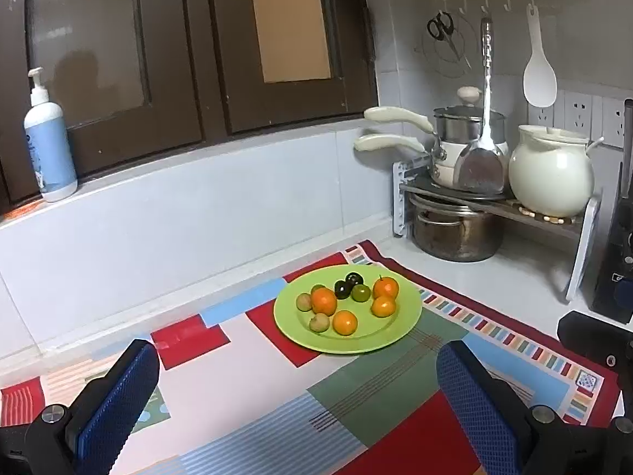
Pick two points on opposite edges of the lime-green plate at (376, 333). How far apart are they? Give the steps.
Physical size ≈ 22.0 cm
Edges: (273, 309), (421, 309)
Apparent size = 421 − 273 = 148 px
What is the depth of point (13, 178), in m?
0.366
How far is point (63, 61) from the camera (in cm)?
36.6
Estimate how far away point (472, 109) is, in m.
0.530
